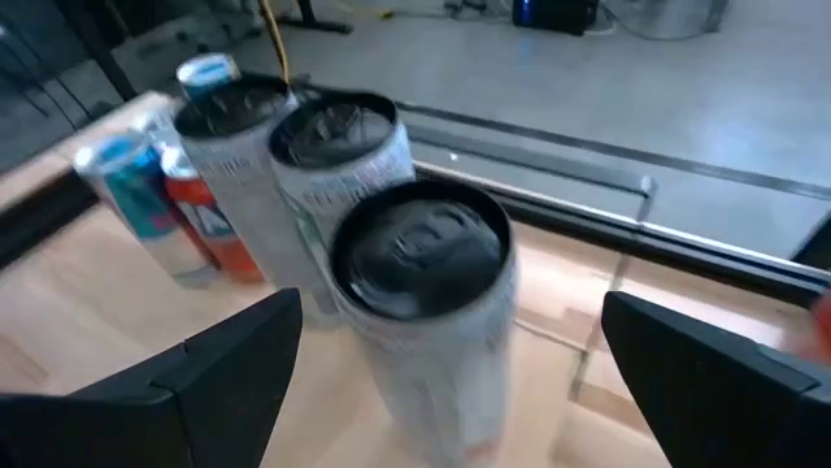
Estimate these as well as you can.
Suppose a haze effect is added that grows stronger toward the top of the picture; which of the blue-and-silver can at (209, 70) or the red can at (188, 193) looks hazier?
the blue-and-silver can
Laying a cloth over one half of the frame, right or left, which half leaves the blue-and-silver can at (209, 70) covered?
left
